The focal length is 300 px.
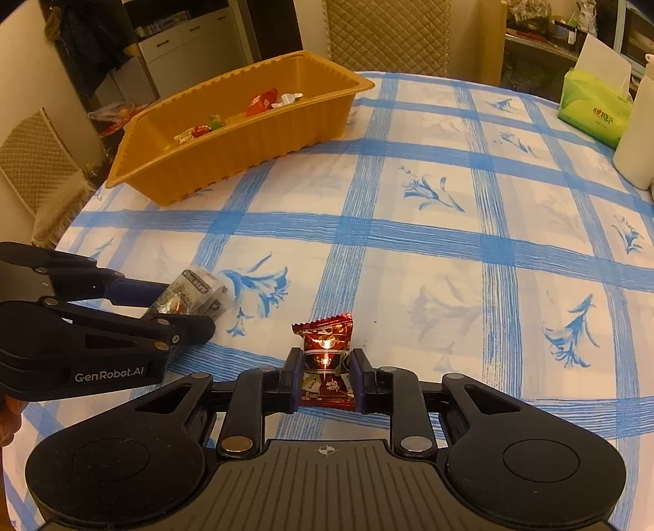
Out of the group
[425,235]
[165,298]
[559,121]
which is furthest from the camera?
[559,121]

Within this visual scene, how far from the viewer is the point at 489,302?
0.180 m

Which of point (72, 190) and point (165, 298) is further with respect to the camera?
point (72, 190)

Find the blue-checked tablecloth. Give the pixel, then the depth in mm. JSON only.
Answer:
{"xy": [449, 228], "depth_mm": 218}

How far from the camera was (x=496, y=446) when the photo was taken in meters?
0.051

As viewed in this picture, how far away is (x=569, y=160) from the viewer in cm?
25.4

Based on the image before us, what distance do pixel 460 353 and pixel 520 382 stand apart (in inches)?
1.71

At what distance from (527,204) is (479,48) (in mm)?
1045

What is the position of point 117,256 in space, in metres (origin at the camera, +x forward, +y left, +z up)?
(0.259, 0.213, 0.026)

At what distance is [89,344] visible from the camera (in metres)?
0.094

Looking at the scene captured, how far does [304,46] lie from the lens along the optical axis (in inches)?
40.92

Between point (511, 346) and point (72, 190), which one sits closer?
point (511, 346)

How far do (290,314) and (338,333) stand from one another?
0.179 ft

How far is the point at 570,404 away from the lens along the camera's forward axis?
13.2 cm

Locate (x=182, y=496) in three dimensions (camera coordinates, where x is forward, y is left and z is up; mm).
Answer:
(39, 25, -37)

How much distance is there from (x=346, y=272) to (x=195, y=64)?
8.585 feet

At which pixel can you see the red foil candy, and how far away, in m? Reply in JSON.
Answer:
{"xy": [327, 360], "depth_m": 0.140}

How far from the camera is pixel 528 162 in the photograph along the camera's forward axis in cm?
25.5

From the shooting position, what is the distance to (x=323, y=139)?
0.301 m
